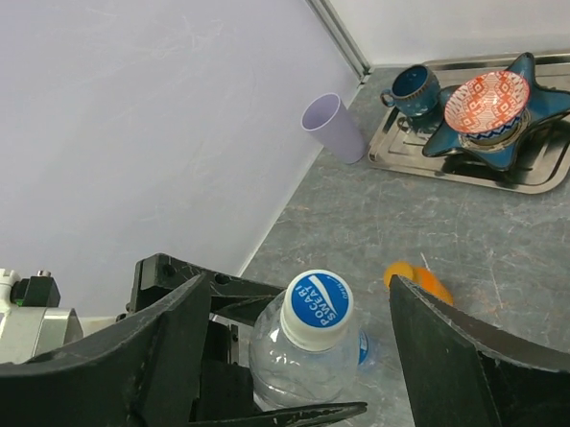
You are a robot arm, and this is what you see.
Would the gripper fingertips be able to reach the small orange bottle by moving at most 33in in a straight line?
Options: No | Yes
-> Yes
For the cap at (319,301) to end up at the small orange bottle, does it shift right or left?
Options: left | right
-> right
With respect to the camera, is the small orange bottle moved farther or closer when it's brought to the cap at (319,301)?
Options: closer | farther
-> closer
